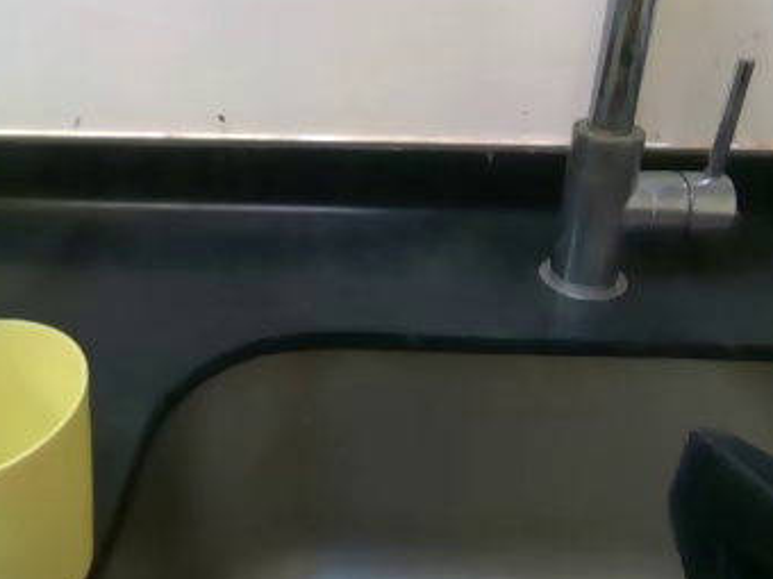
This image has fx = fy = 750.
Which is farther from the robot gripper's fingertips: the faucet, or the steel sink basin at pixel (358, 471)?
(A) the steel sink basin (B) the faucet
B
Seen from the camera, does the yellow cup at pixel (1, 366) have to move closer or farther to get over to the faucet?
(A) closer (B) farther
B
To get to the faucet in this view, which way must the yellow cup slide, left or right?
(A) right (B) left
A
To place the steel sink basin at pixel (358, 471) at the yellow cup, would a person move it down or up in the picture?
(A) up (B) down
A
